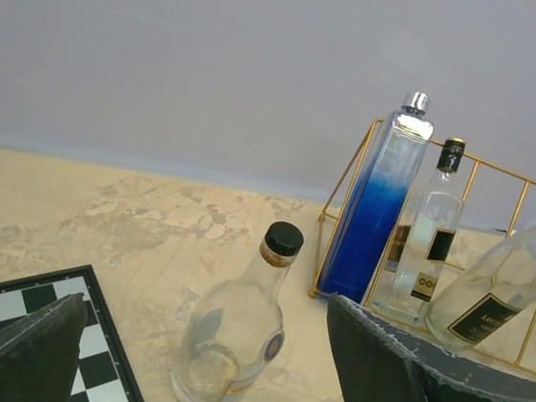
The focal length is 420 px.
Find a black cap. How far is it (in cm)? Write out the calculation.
Position in the image: (282, 236)
Edges: (267, 230), (300, 247)
Span in the image = sqrt((300 - 267)**2 + (247 - 230)**2) = 37 px
Actual span ~ 2.7 cm
Depth = focal length * actual span / span in the image = 420 * 2.7 / 37 = 30.6 cm
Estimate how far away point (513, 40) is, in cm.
63.7
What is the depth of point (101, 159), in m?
0.719
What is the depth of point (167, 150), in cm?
72.7
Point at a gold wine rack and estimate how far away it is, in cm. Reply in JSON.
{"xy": [325, 219], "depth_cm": 76.1}
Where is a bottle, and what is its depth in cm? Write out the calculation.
Position in the image: (234, 335)
Edges: (208, 290), (279, 349)
Span in the image = sqrt((279 - 208)**2 + (349 - 290)**2) = 92 px
Actual span ~ 8.4 cm
Depth = focal length * actual span / span in the image = 420 * 8.4 / 92 = 38.3 cm
